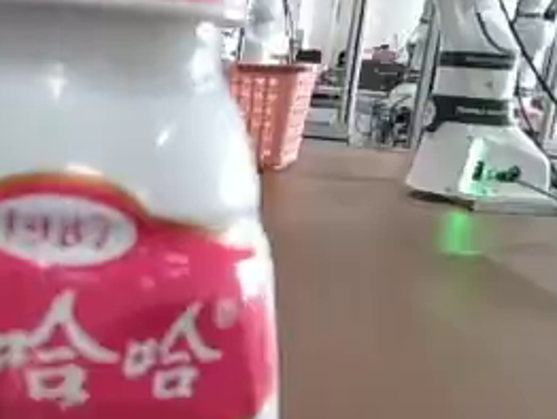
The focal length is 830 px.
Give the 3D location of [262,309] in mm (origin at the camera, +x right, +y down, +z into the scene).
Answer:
(-2, 11, 93)

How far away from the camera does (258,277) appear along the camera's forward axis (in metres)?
0.092

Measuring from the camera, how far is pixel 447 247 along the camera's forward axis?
926 mm

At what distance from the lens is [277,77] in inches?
55.67

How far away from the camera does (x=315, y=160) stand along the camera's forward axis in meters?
1.595

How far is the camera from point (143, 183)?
0.082m

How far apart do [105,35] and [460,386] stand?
45.7cm

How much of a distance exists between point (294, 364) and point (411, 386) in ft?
0.225

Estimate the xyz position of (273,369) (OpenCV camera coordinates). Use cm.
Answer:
(-0.1, 1.8, 9.5)

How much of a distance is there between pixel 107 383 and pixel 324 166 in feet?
4.679

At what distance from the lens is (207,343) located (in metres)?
0.086

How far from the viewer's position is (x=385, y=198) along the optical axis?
1.209m

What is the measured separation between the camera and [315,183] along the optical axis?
127.6 centimetres

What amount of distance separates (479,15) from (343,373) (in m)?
0.859

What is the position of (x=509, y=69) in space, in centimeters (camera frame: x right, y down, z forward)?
(31.4, -19.1, 125.8)

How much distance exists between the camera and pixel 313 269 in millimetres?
752
